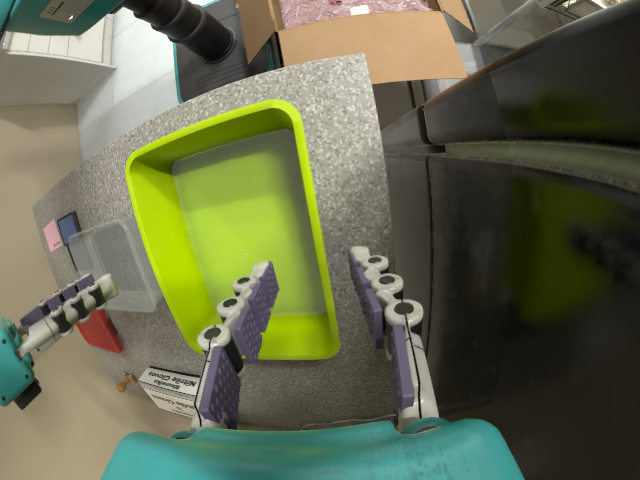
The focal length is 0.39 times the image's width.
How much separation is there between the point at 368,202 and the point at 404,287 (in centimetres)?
31.0

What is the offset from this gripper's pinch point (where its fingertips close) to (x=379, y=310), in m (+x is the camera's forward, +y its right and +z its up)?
(-0.055, 0.028, -0.002)

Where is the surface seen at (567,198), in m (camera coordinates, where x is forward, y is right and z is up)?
(0.065, 0.101, 0.017)

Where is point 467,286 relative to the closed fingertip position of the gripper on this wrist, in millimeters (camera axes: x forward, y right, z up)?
(42, 133, -15)

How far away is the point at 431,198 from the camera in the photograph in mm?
275

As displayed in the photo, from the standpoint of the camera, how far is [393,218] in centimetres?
59.7

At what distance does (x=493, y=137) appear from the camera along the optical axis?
4.70 inches

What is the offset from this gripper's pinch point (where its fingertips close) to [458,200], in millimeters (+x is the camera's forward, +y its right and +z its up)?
(43, 124, 60)

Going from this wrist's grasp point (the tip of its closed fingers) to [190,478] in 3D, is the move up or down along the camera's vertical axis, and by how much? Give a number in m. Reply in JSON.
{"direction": "down", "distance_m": 0.016}

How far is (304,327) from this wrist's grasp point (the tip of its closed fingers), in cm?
22.6

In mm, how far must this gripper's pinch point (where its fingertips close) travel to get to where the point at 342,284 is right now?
216

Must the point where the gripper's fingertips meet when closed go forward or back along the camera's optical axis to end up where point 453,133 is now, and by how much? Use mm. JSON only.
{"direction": "forward", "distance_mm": 25}

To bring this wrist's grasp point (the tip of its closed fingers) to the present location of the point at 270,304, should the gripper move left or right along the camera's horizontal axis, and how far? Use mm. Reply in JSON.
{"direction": "left", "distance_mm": 25}

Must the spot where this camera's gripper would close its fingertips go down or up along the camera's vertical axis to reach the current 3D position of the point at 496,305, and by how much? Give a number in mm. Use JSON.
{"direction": "down", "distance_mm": 19}

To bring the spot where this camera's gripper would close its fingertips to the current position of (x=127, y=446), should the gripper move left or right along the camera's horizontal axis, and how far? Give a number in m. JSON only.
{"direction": "left", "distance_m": 0.036}

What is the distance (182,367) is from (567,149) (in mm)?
700

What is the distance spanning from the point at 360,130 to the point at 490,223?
0.200 m

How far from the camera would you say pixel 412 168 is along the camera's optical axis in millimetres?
332

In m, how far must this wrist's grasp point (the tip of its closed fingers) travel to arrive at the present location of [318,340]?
0.207

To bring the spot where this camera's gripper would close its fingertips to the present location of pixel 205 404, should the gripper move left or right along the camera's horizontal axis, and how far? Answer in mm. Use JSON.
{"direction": "left", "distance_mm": 29}
